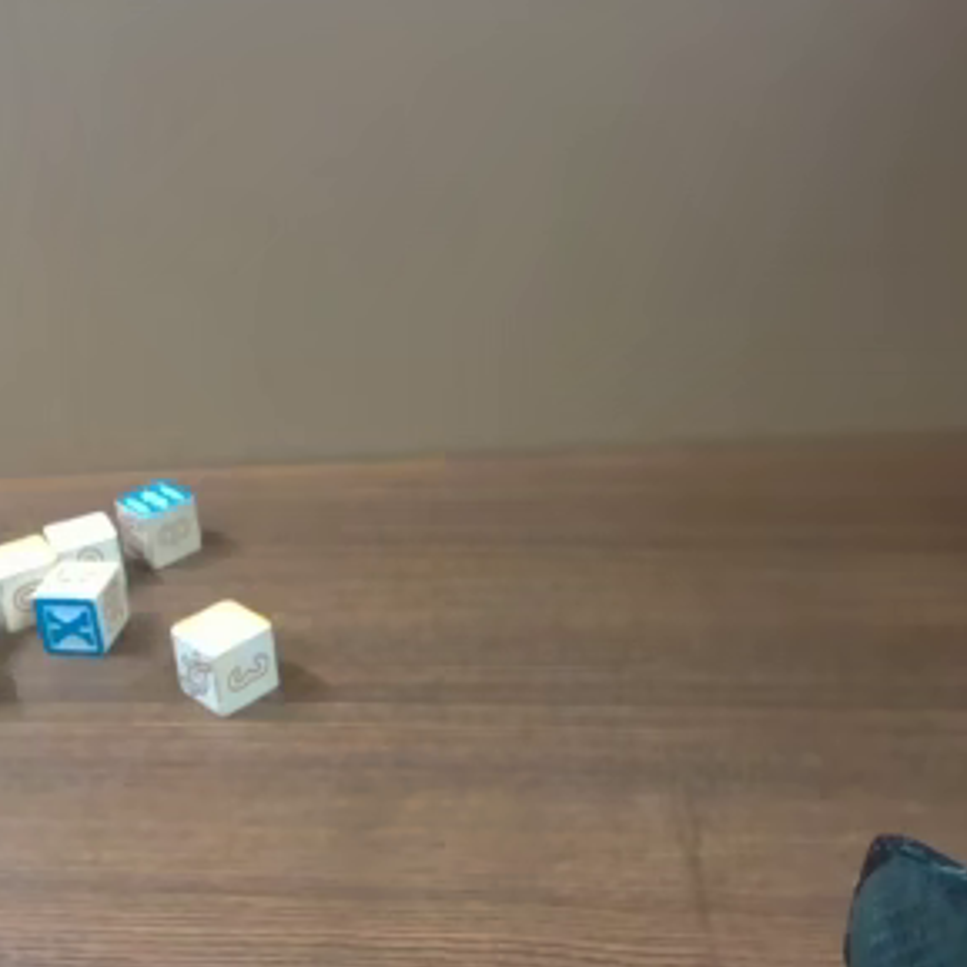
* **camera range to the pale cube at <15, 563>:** 486mm
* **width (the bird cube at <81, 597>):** 38mm
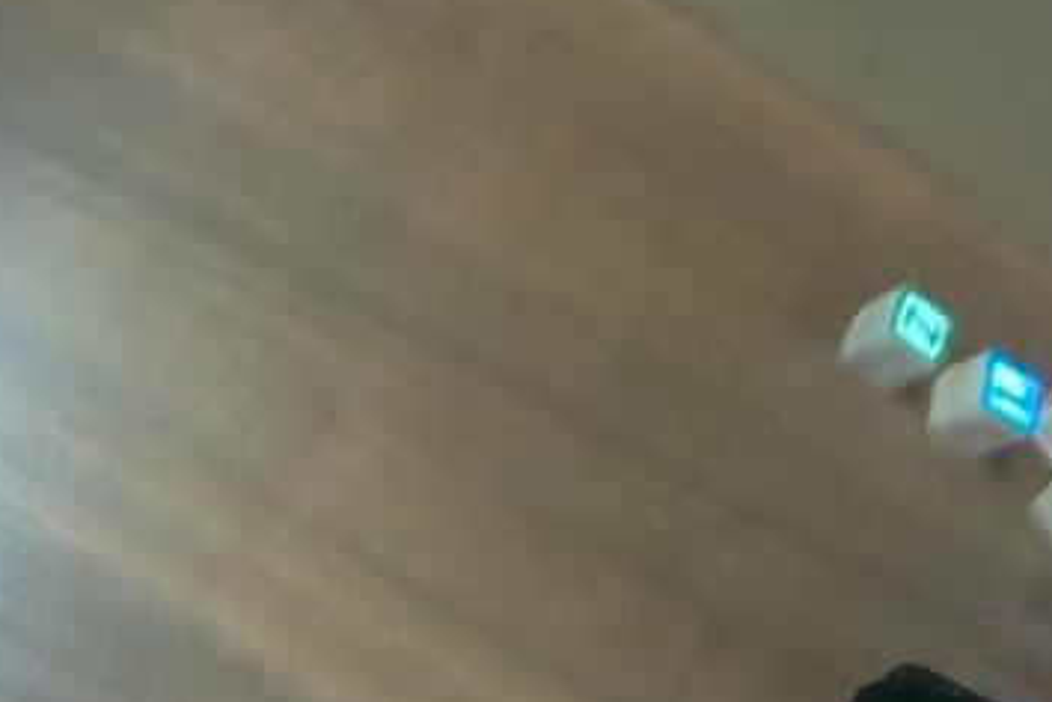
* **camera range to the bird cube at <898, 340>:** 424mm
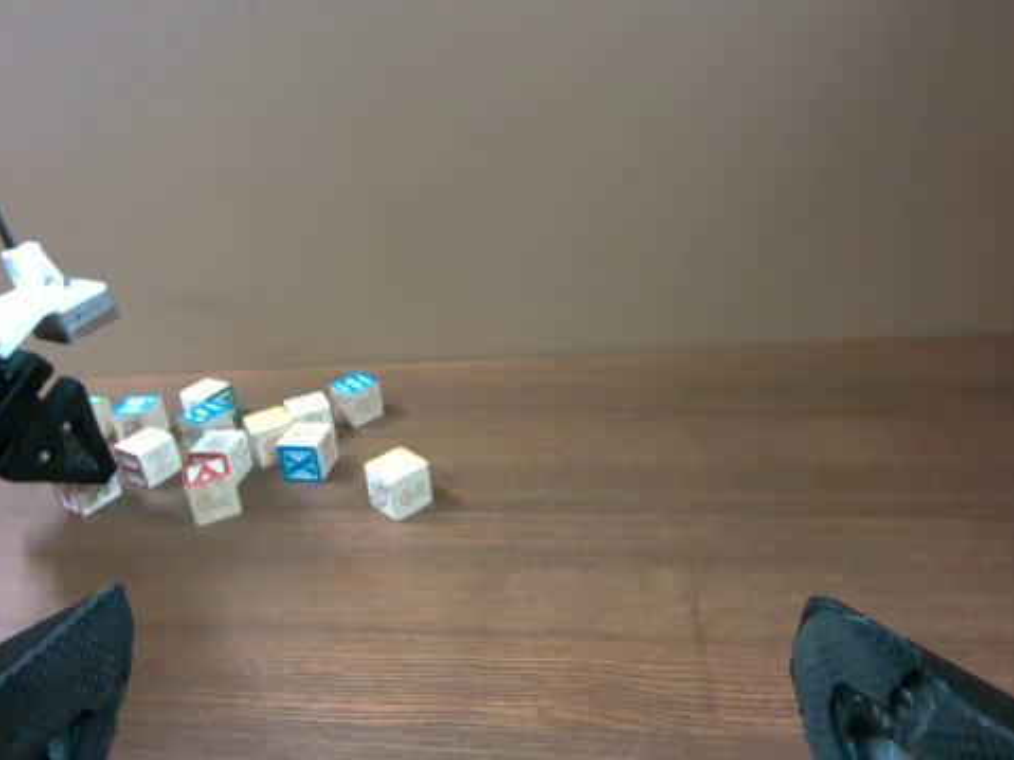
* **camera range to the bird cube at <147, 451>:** 473mm
